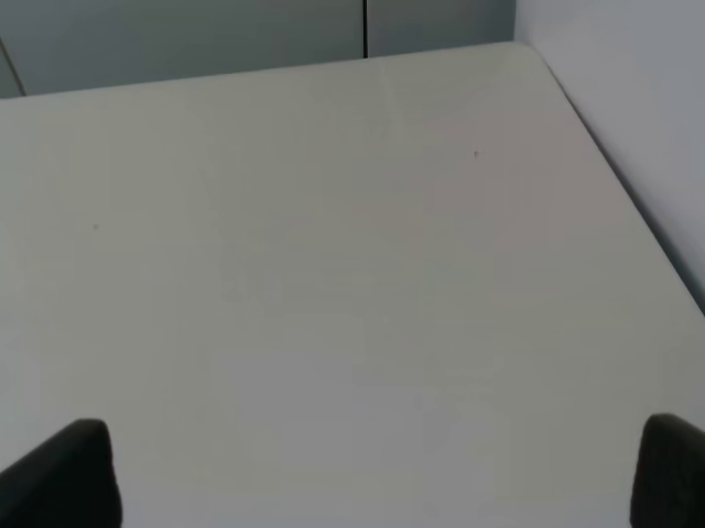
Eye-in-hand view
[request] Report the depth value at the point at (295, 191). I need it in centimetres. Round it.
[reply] 55cm
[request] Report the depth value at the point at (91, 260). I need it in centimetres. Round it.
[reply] 50cm
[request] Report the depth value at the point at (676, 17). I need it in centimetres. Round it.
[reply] 48cm
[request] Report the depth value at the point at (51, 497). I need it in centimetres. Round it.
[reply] 10cm
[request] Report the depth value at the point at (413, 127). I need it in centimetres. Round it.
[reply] 62cm
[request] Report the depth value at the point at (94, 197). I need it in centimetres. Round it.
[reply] 55cm
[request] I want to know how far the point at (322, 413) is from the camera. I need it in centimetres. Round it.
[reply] 41cm
